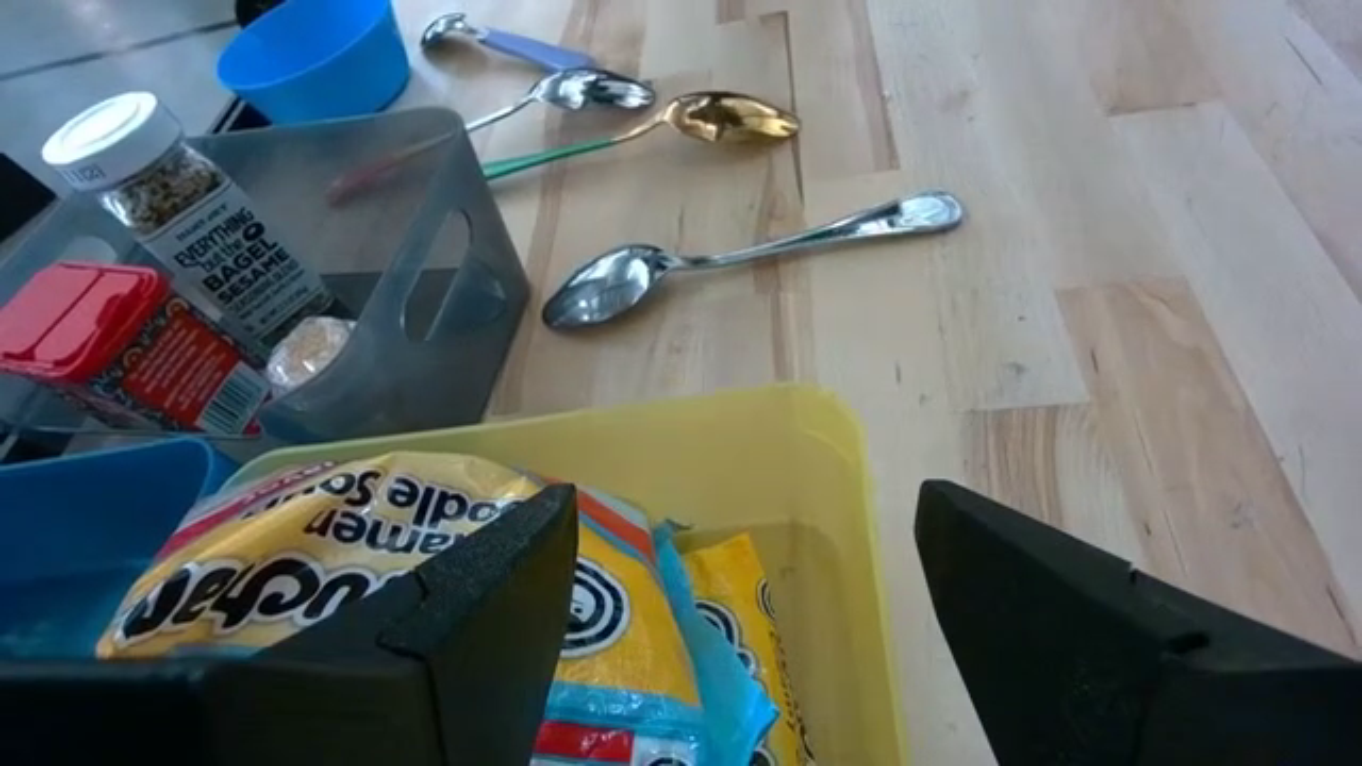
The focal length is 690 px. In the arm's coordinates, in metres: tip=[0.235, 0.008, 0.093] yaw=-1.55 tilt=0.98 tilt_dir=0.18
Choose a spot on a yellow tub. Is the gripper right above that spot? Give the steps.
Yellow tub: pixel (735, 460)
Going straight down, the gripper lands at: (812, 668)
Error right in the picture ~ -0.014 m
Error up in the picture ~ 0.049 m
Picture right, in the arm's axes = (cos(yaw), sin(yaw)) = (cos(-1.55), sin(-1.55)) = (0.021, -1.000)
Picture up, in the arm's axes = (-sin(yaw), cos(yaw)) = (1.000, 0.021)
Move = error right * picture right + error up * picture up = -0.014 * (0.021, -1.000) + 0.049 * (1.000, 0.021) = (0.049, 0.015) m
Target = tip + move = (0.235, 0.008) + (0.049, 0.015) = (0.284, 0.023) m
Distance to move = sqrt(0.049**2 + 0.015**2) = 0.051 m
Lined up (within 0.02 m)? 0.051 >= 0.02, so no
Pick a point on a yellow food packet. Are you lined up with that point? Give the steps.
Yellow food packet: pixel (731, 586)
Going straight down, the gripper lands at: (812, 668)
Error right in the picture ~ -0.018 m
Error up in the picture ~ 0.016 m
Picture right, in the arm's axes = (cos(yaw), sin(yaw)) = (cos(-1.55), sin(-1.55)) = (0.021, -1.000)
Picture up, in the arm's axes = (-sin(yaw), cos(yaw)) = (1.000, 0.021)
Move = error right * picture right + error up * picture up = -0.018 * (0.021, -1.000) + 0.016 * (1.000, 0.021) = (0.016, 0.018) m
Target = tip + move = (0.235, 0.008) + (0.016, 0.018) = (0.251, 0.026) m
Distance to move = sqrt(0.016**2 + 0.018**2) = 0.024 m
Lined up (within 0.02 m)? 0.024 >= 0.02, so no
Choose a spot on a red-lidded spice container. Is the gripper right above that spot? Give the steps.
Red-lidded spice container: pixel (107, 337)
Going straight down, the gripper lands at: (812, 668)
Error right in the picture ~ -0.217 m
Error up in the picture ~ 0.098 m
Picture right, in the arm's axes = (cos(yaw), sin(yaw)) = (cos(-1.55), sin(-1.55)) = (0.021, -1.000)
Picture up, in the arm's axes = (-sin(yaw), cos(yaw)) = (1.000, 0.021)
Move = error right * picture right + error up * picture up = -0.217 * (0.021, -1.000) + 0.098 * (1.000, 0.021) = (0.093, 0.219) m
Target = tip + move = (0.235, 0.008) + (0.093, 0.219) = (0.328, 0.227) m
Distance to move = sqrt(0.093**2 + 0.219**2) = 0.238 m
Lined up (within 0.02 m)? 0.238 >= 0.02, so no
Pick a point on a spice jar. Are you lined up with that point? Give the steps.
Spice jar: pixel (120, 156)
Going straight down, the gripper lands at: (812, 668)
Error right in the picture ~ -0.215 m
Error up in the picture ~ 0.156 m
Picture right, in the arm's axes = (cos(yaw), sin(yaw)) = (cos(-1.55), sin(-1.55)) = (0.021, -1.000)
Picture up, in the arm's axes = (-sin(yaw), cos(yaw)) = (1.000, 0.021)
Move = error right * picture right + error up * picture up = -0.215 * (0.021, -1.000) + 0.156 * (1.000, 0.021) = (0.151, 0.218) m
Target = tip + move = (0.235, 0.008) + (0.151, 0.218) = (0.386, 0.226) m
Distance to move = sqrt(0.151**2 + 0.218**2) = 0.265 m
Lined up (within 0.02 m)? 0.265 >= 0.02, so no
